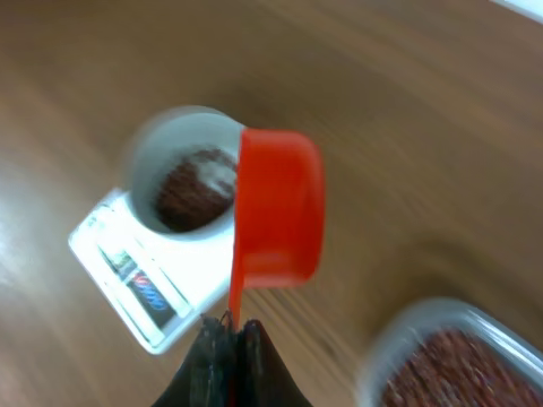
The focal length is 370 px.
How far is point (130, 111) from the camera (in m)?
0.454
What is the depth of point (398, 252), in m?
0.341
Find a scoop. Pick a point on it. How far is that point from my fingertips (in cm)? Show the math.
Where the fingertips would meet: at (238, 337), depth: about 9.5 cm
Scoop: at (281, 182), depth: about 10.4 cm
Ahead = object depth - fingertip depth = 10.4 - 9.5 = 0.9 cm
Right of the fingertips: about 1.2 cm
Down from the fingertips: about -4.1 cm
Distance = sqrt(ahead^2 + right^2 + down^2) = sqrt(0.9^2 + 1.2^2 + (-4.1)^2) = 4.4 cm
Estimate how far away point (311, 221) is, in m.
0.105
